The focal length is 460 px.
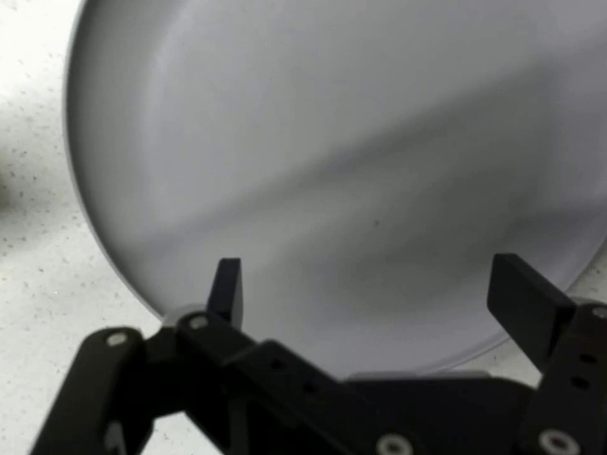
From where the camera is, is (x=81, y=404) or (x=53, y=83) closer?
(x=81, y=404)

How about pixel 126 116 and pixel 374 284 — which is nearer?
pixel 126 116

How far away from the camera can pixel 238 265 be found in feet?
0.49

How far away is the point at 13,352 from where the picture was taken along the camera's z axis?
0.902 ft

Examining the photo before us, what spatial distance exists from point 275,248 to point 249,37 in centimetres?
10.6

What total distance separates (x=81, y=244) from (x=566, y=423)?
0.24 m

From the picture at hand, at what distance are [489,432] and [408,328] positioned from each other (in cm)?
18.3

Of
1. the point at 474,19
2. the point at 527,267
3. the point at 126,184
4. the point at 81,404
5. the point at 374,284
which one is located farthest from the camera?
the point at 374,284

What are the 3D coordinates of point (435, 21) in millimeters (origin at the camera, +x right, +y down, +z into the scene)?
(59, -93, 210)

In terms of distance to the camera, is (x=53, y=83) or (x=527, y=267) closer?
(x=527, y=267)

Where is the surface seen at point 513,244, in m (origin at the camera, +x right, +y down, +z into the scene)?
(0.108, 0.009, 0.246)

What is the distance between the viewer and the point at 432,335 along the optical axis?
0.857ft

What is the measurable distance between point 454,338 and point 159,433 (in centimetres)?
19.4

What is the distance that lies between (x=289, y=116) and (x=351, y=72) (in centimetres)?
3.5

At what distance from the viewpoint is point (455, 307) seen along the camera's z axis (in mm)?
257

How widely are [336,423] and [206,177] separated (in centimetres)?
17.8

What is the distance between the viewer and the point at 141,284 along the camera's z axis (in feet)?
0.82

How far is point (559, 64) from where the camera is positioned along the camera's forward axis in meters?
0.21

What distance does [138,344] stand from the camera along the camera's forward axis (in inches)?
4.13

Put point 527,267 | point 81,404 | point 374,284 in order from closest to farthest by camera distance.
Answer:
1. point 81,404
2. point 527,267
3. point 374,284

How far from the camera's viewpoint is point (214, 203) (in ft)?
0.78

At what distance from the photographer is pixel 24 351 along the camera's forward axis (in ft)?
0.90

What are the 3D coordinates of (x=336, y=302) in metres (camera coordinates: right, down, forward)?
(0.018, 0.042, 0.258)
